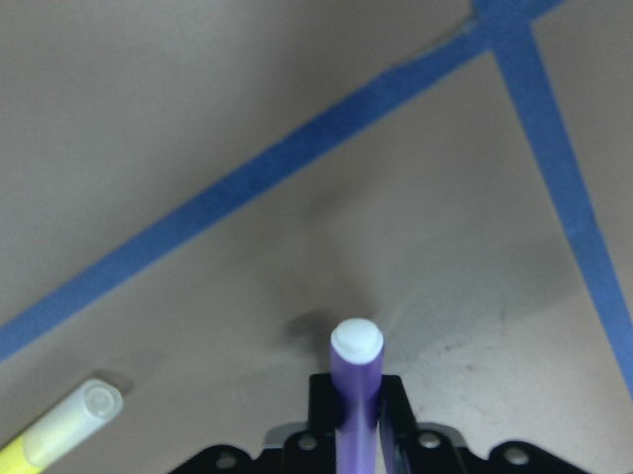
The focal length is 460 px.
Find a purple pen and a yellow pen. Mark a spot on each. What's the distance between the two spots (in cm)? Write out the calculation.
Purple pen: at (356, 395), depth ≈ 14.0 cm
Yellow pen: at (60, 429), depth ≈ 15.3 cm
Gap across the image ≈ 9.9 cm
Depth gap = 15.3 - 14.0 = 1.3 cm
Distance = √(gap across the image² + depth gap²) = √(9.9² + 1.3²) = 10.0 cm
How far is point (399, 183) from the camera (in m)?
0.129
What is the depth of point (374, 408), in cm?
14.7
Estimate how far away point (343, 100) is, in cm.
11.5
